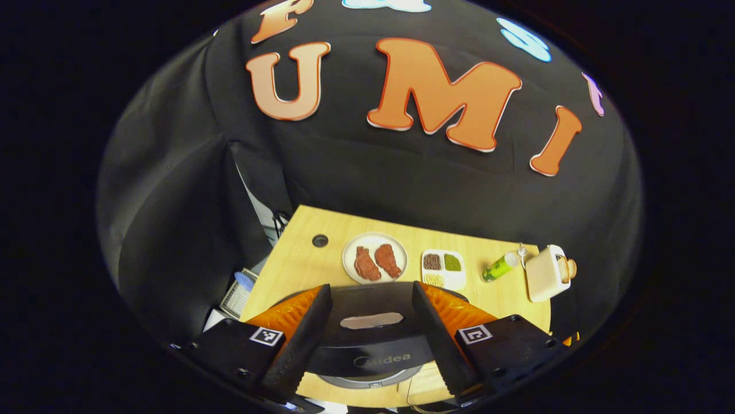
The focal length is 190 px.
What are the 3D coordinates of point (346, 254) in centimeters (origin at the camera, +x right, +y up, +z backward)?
(-6.7, -16.9, -58.1)

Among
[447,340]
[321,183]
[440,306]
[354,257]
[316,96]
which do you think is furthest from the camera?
[321,183]

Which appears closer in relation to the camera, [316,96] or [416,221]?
[316,96]

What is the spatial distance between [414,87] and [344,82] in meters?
0.18

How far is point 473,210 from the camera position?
1.939 ft

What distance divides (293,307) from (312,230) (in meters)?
0.57

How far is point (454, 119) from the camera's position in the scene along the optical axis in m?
0.38

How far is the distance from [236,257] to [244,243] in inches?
4.44

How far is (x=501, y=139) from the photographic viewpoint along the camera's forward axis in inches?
14.60

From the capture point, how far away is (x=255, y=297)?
0.42 meters

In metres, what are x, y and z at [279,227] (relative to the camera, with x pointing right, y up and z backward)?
(-0.564, -0.139, -1.081)

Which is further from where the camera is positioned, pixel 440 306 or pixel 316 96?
pixel 316 96

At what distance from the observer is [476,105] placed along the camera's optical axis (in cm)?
32.5

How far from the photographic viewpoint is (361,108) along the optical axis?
1.390ft

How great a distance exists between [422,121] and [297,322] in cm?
49.7

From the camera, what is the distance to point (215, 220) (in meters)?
0.64

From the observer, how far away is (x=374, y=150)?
51.3 centimetres

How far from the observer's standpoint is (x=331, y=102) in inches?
16.61

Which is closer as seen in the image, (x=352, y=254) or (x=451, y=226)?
(x=352, y=254)

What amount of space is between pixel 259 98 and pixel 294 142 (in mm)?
238

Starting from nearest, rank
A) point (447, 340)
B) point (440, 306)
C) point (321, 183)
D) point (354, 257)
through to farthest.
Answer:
point (447, 340), point (440, 306), point (354, 257), point (321, 183)

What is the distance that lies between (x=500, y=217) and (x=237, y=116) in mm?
1130

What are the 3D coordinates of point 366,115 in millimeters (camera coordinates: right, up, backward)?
(-1, 285, -434)
